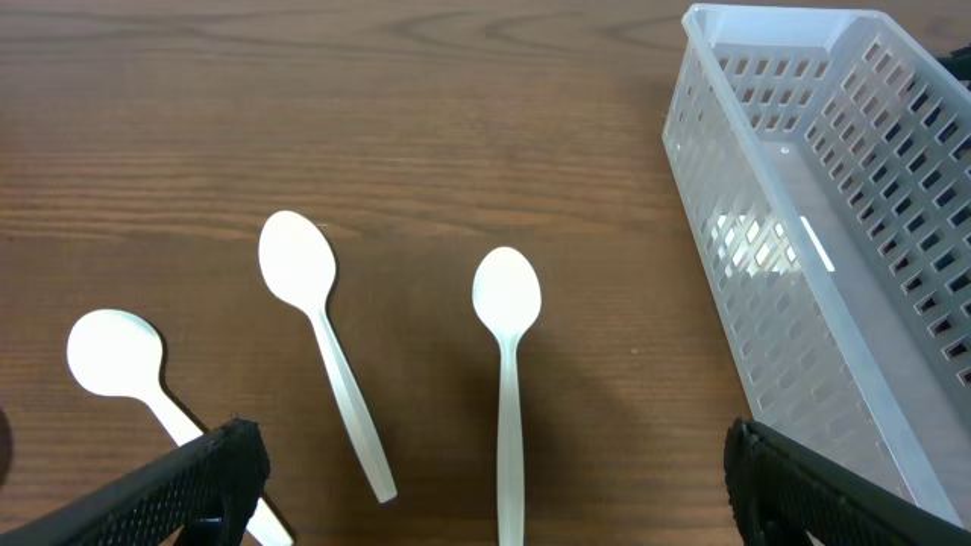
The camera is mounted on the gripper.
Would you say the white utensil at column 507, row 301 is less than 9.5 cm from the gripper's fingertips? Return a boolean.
false
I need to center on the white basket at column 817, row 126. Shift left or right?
right
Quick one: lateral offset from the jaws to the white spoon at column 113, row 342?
18.7 cm to the left
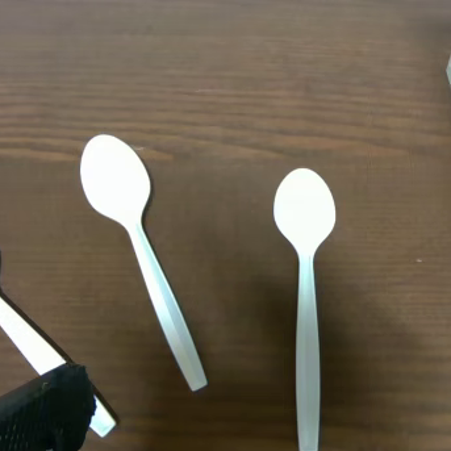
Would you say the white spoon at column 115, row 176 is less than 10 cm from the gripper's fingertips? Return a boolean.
false
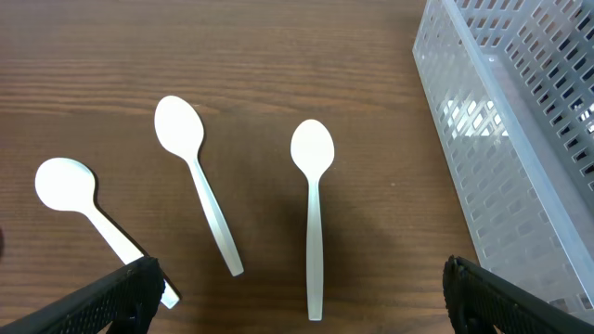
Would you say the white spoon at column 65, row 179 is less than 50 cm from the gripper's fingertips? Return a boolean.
true
